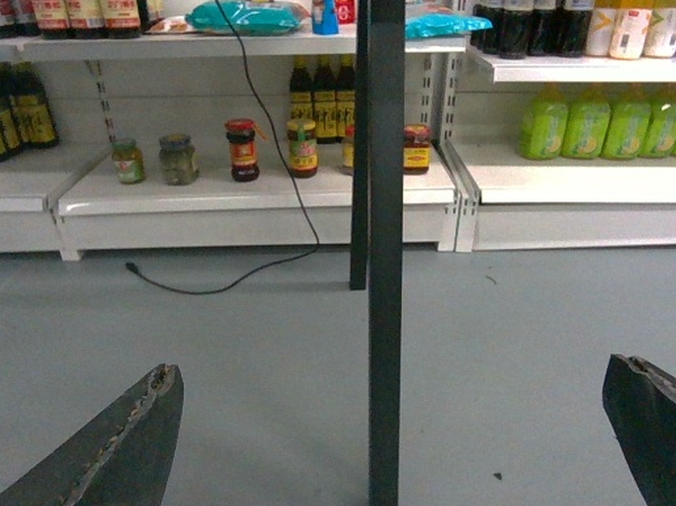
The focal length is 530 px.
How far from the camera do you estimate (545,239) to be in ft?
4.188

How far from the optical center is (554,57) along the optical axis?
1.197 m

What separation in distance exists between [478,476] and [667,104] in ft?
3.518

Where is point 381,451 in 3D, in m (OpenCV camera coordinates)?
(0.054, 0.246, 0.646)

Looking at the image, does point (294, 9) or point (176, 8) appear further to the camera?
point (176, 8)

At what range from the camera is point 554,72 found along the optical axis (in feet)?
3.652

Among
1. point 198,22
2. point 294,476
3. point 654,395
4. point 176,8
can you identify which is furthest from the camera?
point 176,8

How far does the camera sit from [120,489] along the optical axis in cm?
7.6

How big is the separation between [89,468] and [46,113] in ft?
5.343

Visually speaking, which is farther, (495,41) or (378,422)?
(495,41)

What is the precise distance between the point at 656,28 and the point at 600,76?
20.7 cm

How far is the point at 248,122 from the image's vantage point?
120.8cm

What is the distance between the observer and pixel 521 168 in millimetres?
1305

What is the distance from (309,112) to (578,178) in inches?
27.99

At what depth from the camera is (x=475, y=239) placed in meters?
1.277

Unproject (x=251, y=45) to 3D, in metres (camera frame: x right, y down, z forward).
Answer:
(-0.175, -0.421, 1.062)

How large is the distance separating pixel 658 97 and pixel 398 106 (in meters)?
1.076

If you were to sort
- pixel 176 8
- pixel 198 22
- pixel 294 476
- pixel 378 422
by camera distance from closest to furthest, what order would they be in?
pixel 378 422
pixel 294 476
pixel 198 22
pixel 176 8

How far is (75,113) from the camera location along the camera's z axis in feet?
4.850

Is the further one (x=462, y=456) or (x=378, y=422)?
(x=462, y=456)

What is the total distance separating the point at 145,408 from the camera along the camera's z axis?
8.2cm

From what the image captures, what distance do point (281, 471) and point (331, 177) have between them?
2.340 ft

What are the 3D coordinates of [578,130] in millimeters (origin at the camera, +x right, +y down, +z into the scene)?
(607, -311, 1318)
